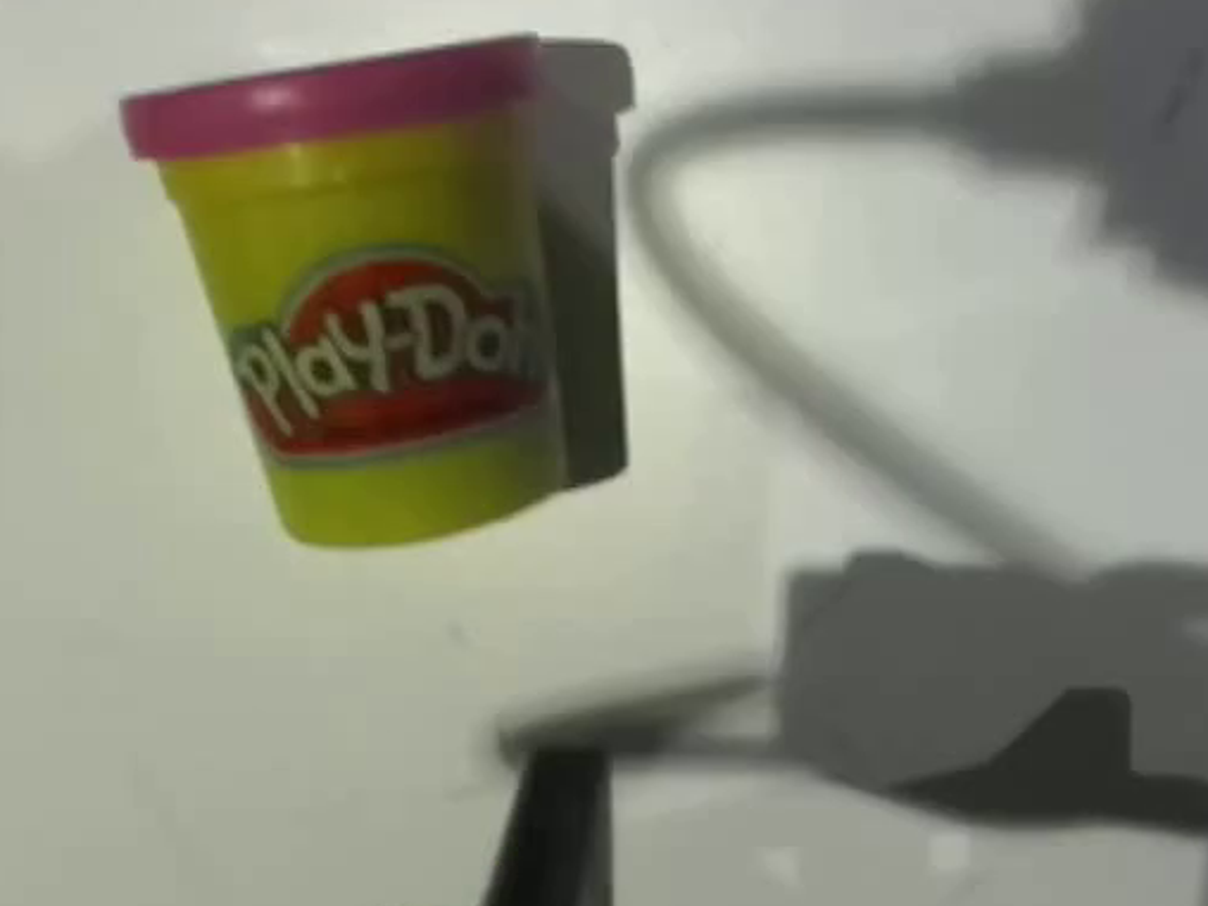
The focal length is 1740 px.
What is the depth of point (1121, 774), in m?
0.245
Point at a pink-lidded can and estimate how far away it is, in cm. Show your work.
Location: (388, 326)
Opposite edges: (327, 68), (401, 540)
Span in the image = √((401 − 327)² + (540 − 68)²) = 478 px
True span ≈ 5.4 cm
Distance from the camera = focal length × true span ÷ span in the image = 1740 × 5.4 ÷ 478 = 19.7 cm
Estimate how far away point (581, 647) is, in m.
0.250
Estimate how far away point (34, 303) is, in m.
0.247
